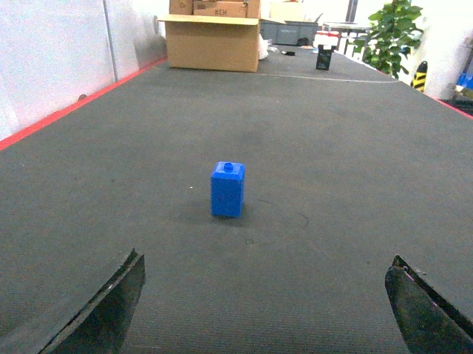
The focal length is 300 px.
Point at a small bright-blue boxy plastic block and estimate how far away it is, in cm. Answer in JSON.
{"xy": [227, 178], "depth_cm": 42.0}
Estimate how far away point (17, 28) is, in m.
0.716
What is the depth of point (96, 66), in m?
1.075
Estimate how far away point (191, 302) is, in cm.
32.8
